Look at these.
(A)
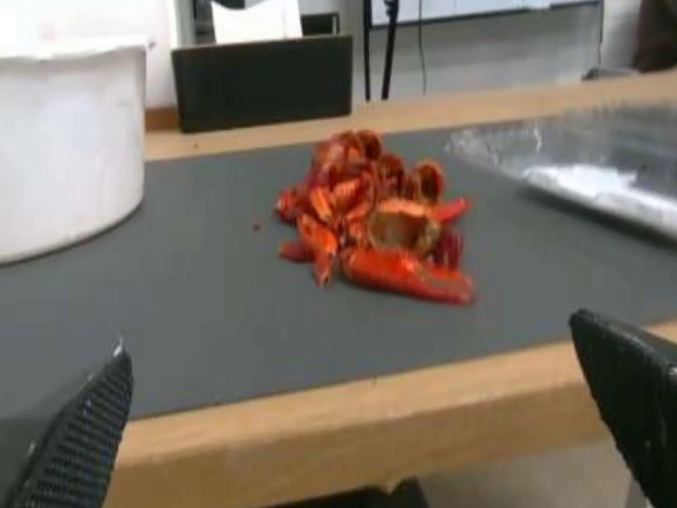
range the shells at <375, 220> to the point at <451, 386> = 9.9 cm
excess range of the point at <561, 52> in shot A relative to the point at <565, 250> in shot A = 285.3 cm
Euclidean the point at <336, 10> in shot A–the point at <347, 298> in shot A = 267.0 cm
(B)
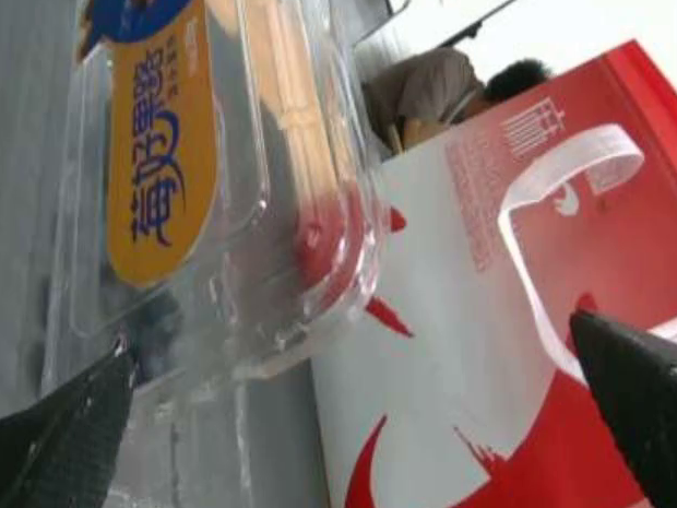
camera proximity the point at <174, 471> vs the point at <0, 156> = the point at <0, 156>
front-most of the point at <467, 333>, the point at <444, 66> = the point at <467, 333>
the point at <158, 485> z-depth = 20.9 cm
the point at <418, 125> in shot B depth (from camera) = 184.0 cm
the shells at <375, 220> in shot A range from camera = 27.9 cm
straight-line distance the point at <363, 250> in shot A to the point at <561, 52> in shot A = 324.0 cm
